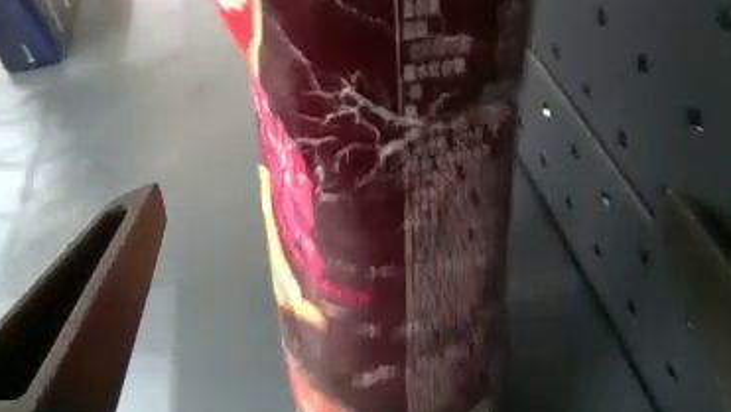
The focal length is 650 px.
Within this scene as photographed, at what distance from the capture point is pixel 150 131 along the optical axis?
0.338 m

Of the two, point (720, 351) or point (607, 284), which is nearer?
point (720, 351)

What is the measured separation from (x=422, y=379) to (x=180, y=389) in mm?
129

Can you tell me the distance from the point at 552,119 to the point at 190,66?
23.5 centimetres

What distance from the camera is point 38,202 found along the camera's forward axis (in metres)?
0.307

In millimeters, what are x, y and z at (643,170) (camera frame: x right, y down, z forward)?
(76, -10, 177)

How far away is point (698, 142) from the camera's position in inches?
5.94

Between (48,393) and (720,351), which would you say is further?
(720,351)

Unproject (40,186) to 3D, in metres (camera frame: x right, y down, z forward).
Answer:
(-0.159, -0.010, 0.315)

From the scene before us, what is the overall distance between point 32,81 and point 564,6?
319 millimetres

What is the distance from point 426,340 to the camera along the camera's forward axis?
0.407 ft

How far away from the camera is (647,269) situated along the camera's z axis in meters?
0.189

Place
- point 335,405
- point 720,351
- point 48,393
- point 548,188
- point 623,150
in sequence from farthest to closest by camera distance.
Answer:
1. point 548,188
2. point 623,150
3. point 335,405
4. point 720,351
5. point 48,393

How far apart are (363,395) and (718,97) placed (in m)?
0.101

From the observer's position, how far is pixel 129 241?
10.6 centimetres

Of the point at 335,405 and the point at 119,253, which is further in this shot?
the point at 335,405

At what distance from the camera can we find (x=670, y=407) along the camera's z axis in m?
0.193

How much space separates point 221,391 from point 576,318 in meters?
0.131

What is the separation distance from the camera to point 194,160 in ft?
1.043

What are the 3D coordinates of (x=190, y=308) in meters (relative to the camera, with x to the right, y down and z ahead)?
(-0.070, 0.041, 0.254)

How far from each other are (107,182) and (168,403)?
13.1cm

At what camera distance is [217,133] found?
33.2 centimetres

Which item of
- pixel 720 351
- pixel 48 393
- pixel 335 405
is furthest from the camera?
pixel 335 405
